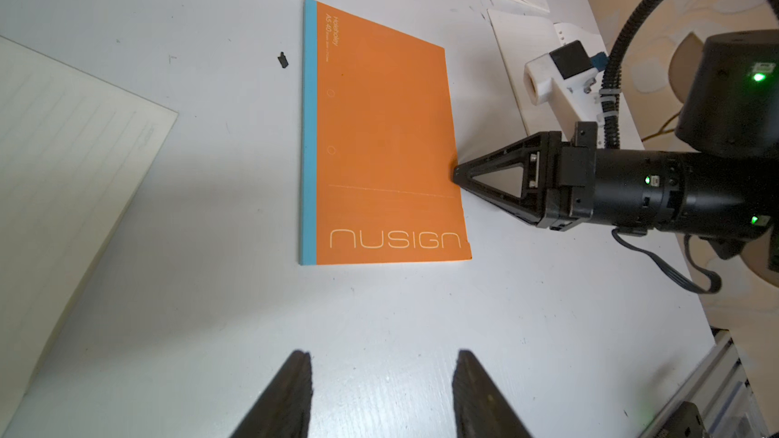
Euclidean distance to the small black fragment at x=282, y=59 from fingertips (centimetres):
22.2
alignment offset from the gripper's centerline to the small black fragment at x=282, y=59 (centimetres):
left by 8.0 / up by 6.8
